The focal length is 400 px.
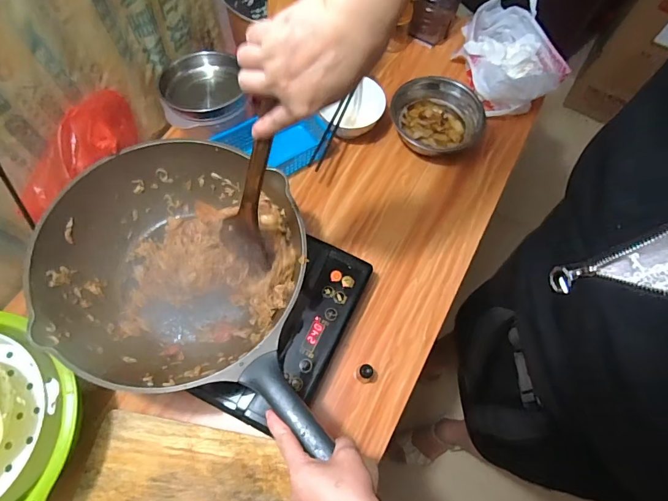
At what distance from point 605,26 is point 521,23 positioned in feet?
4.265

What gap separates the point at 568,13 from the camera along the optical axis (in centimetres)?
161.8

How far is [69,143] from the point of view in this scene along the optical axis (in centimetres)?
54.2

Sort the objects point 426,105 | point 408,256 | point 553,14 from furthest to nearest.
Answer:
point 553,14 > point 426,105 > point 408,256

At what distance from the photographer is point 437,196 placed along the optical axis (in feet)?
2.351

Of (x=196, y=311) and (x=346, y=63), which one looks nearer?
(x=346, y=63)

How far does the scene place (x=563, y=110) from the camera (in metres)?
1.660

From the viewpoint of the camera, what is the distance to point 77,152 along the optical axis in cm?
54.7

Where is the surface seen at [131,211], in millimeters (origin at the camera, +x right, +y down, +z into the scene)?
(-294, -57, 584)

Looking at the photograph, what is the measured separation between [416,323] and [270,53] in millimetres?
460

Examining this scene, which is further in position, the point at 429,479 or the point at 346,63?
the point at 429,479

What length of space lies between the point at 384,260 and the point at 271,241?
21.5 centimetres

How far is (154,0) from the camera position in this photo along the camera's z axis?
0.598 metres

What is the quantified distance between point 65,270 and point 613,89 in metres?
1.718

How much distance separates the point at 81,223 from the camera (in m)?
0.548

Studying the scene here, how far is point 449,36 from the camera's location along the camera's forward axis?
0.851m

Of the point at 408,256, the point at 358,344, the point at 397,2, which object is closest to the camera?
the point at 397,2

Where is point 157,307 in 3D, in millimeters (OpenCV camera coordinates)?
(-243, 78, 552)

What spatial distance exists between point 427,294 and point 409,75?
0.478 meters

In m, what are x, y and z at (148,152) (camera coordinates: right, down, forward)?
(-0.254, -0.135, 0.550)

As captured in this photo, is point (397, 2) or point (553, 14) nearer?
point (397, 2)

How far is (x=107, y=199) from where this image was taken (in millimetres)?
560

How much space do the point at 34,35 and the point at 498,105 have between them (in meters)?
0.725
